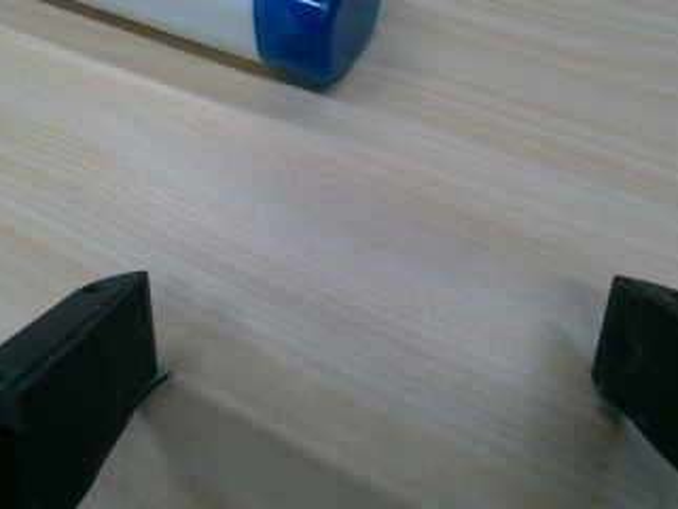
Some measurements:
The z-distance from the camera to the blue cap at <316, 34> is 11.3 cm.
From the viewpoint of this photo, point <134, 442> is 8.9 cm away.
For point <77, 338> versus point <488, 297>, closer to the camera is point <77, 338>.
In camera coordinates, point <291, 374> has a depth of 9.6 cm.
